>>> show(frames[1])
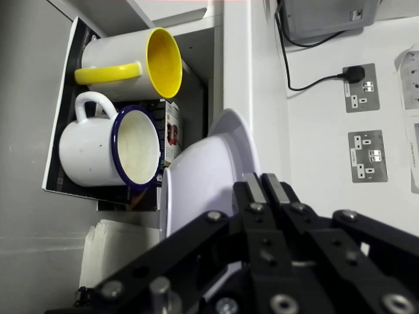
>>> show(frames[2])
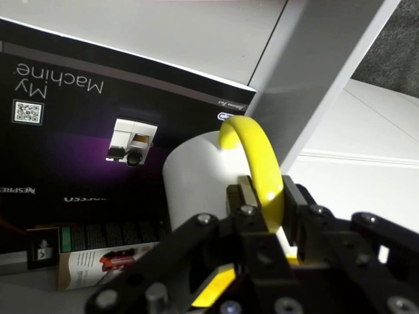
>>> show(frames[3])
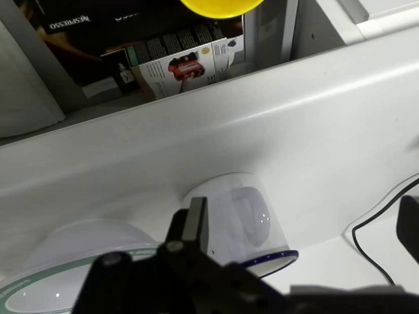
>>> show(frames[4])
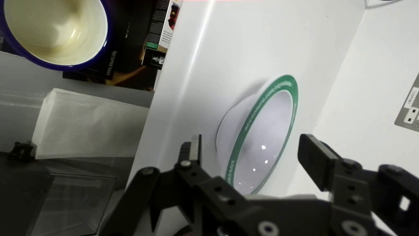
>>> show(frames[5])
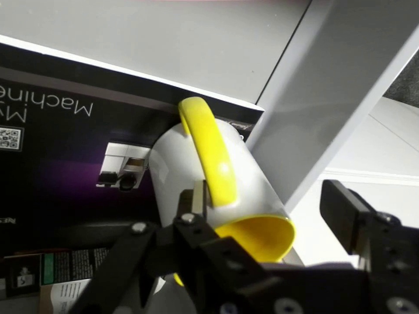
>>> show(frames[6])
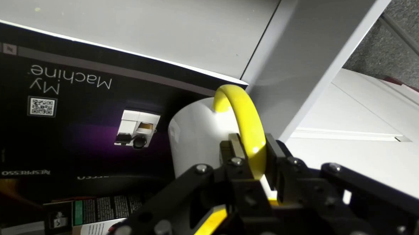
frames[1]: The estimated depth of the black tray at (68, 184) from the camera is 12.8 inches.
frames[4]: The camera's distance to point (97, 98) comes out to 12.7 inches.
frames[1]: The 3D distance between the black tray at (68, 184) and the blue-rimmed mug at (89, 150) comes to 2.3 inches.
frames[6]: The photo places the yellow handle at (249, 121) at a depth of 6.1 inches.
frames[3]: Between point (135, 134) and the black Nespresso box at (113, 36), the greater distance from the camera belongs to the black Nespresso box at (113, 36).
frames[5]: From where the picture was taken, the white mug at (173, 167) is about 8.1 inches away.
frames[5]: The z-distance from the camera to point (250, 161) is 8.4 inches.
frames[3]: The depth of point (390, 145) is 14.4 inches.
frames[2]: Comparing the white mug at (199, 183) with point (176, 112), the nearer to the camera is the white mug at (199, 183).
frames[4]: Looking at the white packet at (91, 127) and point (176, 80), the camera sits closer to point (176, 80).
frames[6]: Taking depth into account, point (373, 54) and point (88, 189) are 67.1 inches apart.
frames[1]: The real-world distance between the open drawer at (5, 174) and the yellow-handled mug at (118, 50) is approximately 6.9 inches.
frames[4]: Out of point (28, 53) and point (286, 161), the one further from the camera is point (286, 161).
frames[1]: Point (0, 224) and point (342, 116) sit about 34.0 inches from each other.
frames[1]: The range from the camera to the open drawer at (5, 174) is 10.4 inches.
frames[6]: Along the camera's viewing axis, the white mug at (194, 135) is 7.6 inches out.
